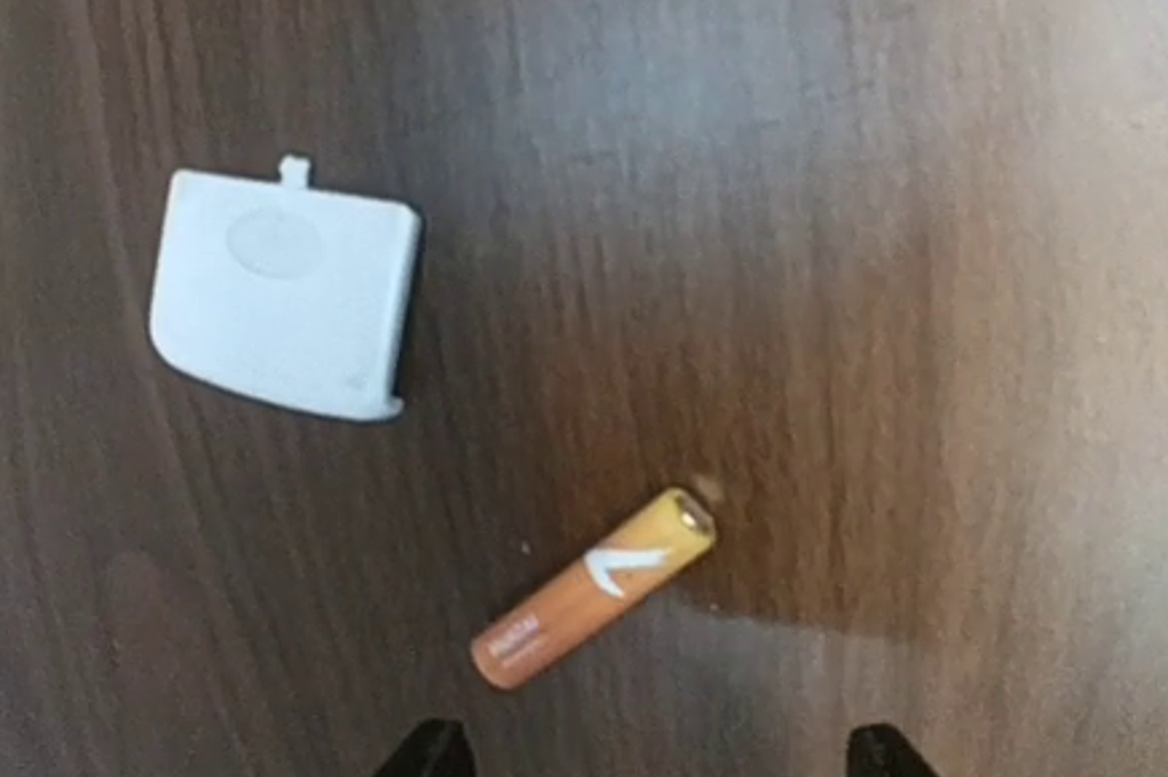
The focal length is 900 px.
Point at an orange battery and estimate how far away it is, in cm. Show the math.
Pixel: (663, 539)
Opposite edges: (572, 563), (615, 618)
Size in the image = sqrt((615 - 572)^2 + (618 - 563)^2) = 70 px
True size ≈ 1.0 cm
Distance = focal length * true size / size in the image = 900 * 1.0 / 70 = 12.9 cm
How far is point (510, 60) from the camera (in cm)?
13.1
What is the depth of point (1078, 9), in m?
0.113
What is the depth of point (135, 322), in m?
0.150
